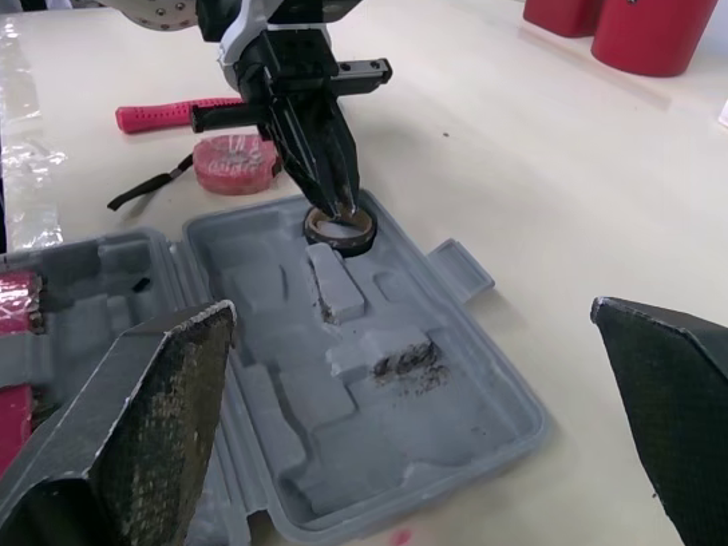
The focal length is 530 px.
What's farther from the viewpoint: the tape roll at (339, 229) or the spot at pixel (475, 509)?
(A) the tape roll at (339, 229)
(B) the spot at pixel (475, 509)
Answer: A
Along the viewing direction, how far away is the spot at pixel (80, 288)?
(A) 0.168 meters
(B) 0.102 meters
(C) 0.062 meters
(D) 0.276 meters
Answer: D
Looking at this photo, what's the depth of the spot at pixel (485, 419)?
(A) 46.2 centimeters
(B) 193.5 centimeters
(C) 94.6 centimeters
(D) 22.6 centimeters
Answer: D
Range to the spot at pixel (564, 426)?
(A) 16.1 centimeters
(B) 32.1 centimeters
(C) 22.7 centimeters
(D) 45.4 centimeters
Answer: C
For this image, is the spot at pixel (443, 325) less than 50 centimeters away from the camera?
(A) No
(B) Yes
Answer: B
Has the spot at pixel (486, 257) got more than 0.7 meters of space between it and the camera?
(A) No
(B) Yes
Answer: A
